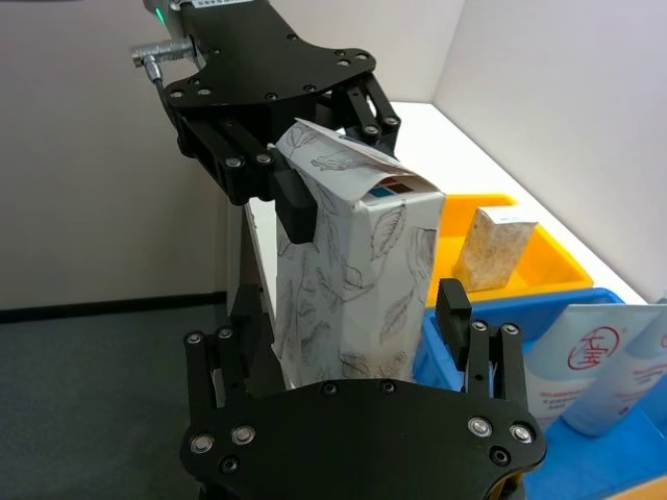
The distance between the lens and the point at 180,417 is 104 cm.
The range from the camera to the point at 229,240 is 116 cm.
The range from the camera to the point at 588,350 is 27 cm.
The depth of the point at 400,253 is 12 cm.
The point at 180,417 lies at a distance from the point at 127,188 of about 60 cm.
